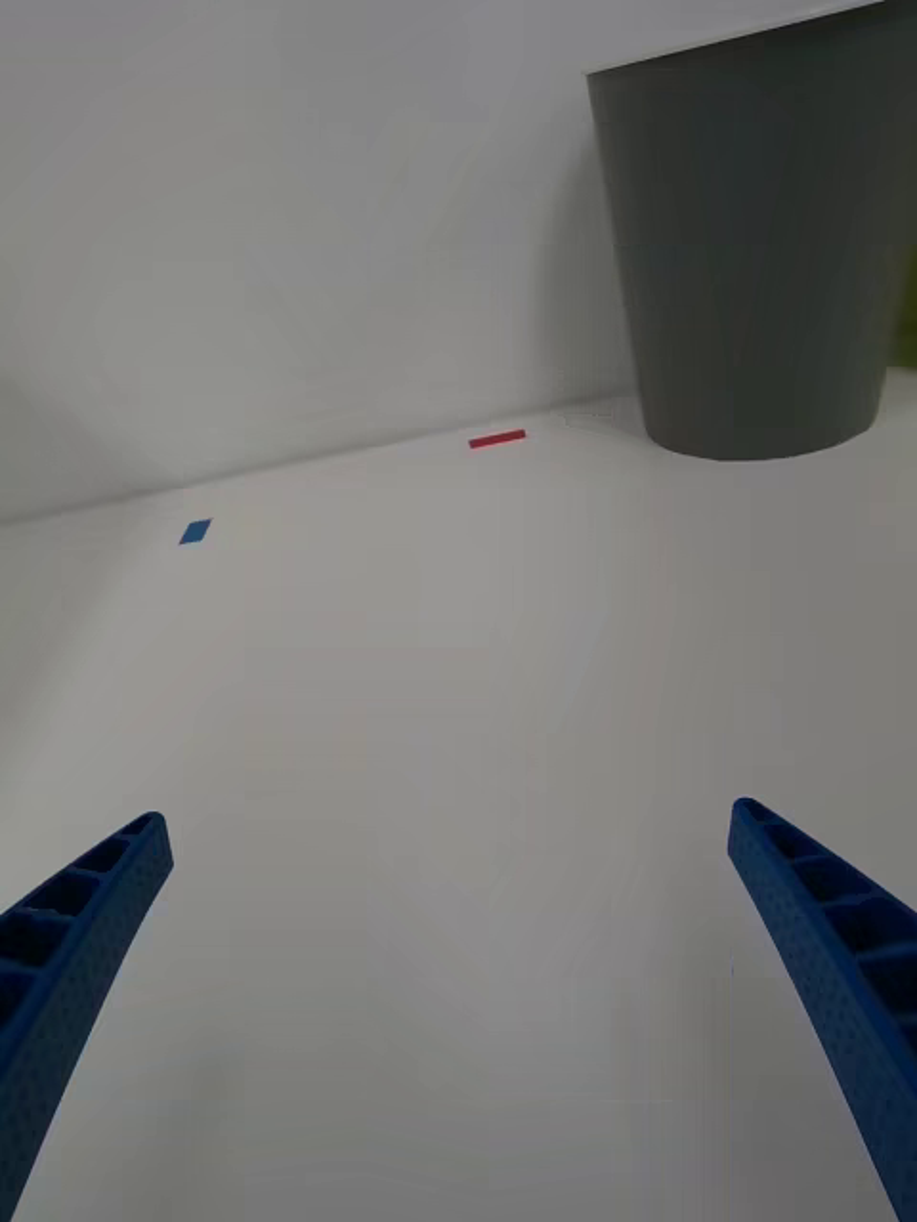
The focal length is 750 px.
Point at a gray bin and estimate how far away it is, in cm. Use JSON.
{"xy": [753, 239], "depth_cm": 40.4}
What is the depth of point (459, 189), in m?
0.54
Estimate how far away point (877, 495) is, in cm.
42.2
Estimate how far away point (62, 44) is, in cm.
47.9
